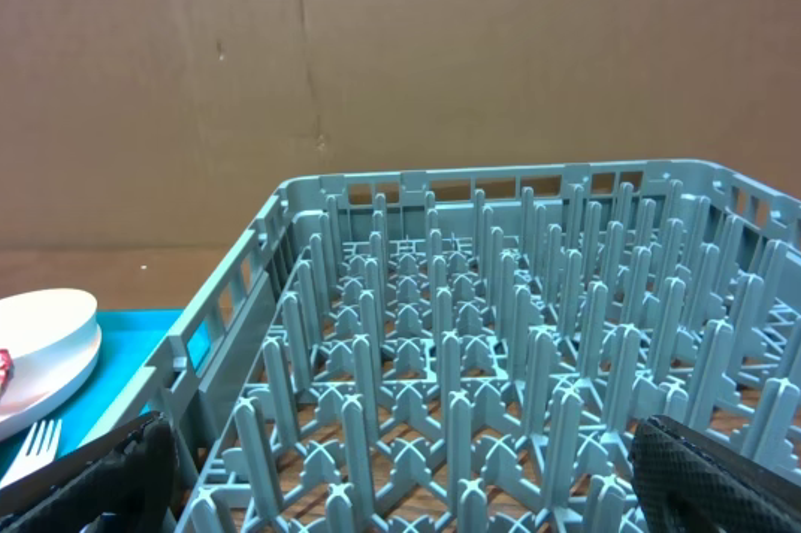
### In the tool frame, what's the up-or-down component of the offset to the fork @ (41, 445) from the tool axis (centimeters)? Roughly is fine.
18 down

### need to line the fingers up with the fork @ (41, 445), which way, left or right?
left

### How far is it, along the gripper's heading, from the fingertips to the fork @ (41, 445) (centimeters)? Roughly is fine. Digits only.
17

